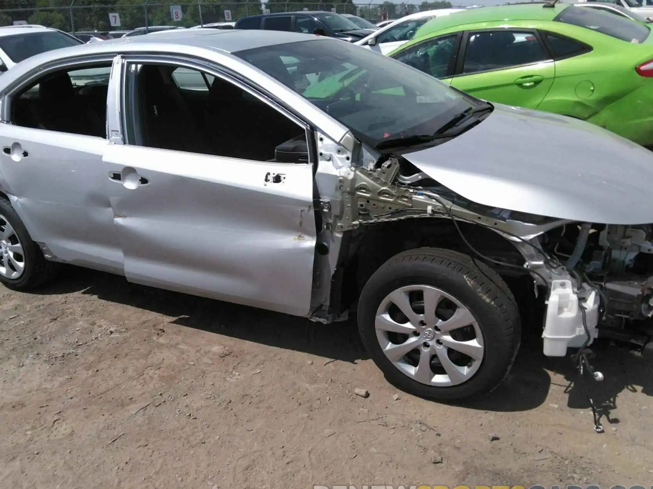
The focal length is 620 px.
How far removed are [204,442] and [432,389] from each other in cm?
114

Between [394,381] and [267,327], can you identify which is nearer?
[394,381]

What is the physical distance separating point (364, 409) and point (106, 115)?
2.28 meters

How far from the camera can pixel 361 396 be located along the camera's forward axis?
127 inches

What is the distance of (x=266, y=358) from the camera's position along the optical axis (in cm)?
362

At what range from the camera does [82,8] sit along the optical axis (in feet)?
72.5

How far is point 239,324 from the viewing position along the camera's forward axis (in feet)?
13.3

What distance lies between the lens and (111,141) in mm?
3682

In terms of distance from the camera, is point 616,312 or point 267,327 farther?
point 267,327

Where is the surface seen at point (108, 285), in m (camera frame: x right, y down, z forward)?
(-1.68, 0.32, 4.76)

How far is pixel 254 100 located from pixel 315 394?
2.00 m

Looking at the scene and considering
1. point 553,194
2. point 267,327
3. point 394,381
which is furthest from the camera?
point 267,327

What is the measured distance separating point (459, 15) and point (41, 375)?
5510 mm

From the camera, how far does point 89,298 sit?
4.56m

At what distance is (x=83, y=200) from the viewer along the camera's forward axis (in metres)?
3.84

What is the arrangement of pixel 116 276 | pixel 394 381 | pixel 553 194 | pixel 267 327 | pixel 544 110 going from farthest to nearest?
pixel 544 110
pixel 116 276
pixel 267 327
pixel 394 381
pixel 553 194

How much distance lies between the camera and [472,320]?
2857 mm

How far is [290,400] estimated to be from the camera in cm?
323

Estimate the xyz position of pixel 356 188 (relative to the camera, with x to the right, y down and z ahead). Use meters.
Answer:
(0.15, -0.27, 2.98)

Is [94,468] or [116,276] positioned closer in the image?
[94,468]

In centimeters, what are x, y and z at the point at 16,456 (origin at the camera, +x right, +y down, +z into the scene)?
(-150, 103, 297)

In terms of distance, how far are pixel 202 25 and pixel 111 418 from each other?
23.4m

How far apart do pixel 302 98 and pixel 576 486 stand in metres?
2.20
